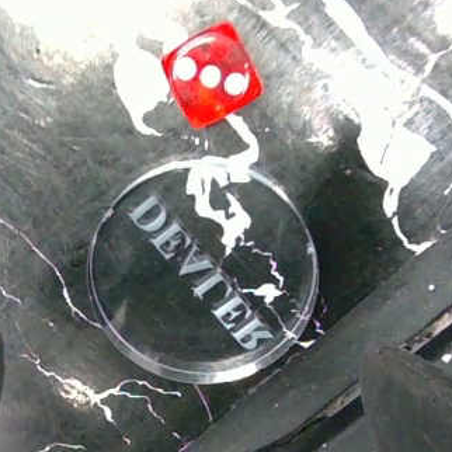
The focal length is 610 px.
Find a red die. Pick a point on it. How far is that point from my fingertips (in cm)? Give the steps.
Where the fingertips would meet: at (178, 352), depth ≈ 14.9 cm
Red die: at (209, 69), depth ≈ 12.5 cm
Forward = object depth - fingertip depth = 12.5 - 14.9 = -2.4 cm
Right of the fingertips ≈ 0.7 cm
Down from the fingertips ≈ -6.1 cm
Straight-line distance = √(forward² + right² + down²) = √((-2.4)² + 0.7² + (-6.1)²) = 6.6 cm
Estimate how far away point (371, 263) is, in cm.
15.6
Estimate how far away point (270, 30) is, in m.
0.138
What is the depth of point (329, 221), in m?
0.153
